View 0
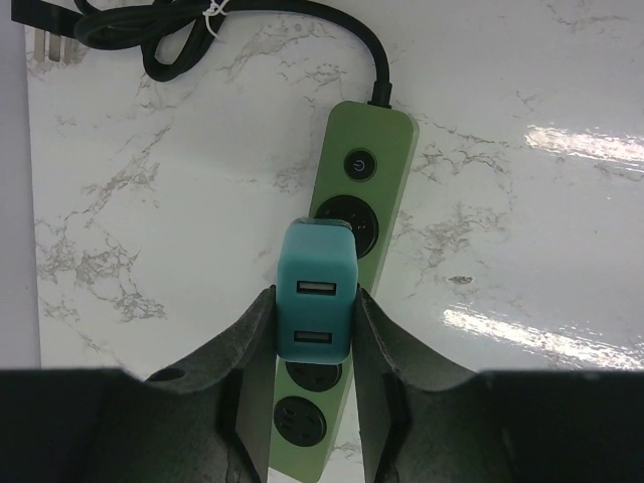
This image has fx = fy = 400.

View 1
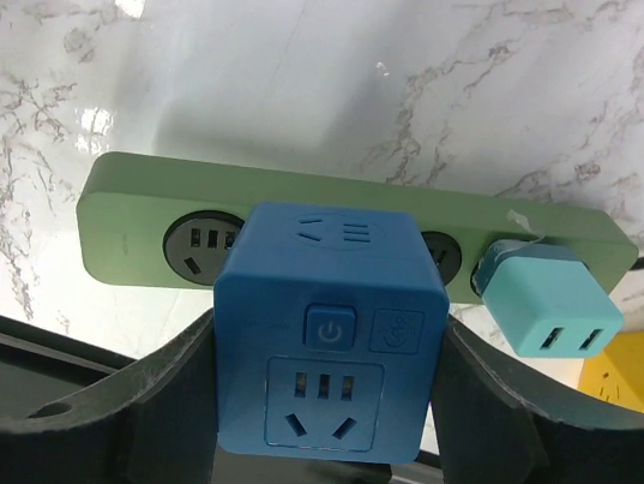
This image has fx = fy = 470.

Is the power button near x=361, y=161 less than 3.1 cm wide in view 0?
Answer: yes
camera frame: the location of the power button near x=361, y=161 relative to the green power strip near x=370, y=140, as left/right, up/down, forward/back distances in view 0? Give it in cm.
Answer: 0.4 cm to the left, then 1.0 cm down, then 0.3 cm forward
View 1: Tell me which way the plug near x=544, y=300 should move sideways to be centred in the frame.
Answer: left
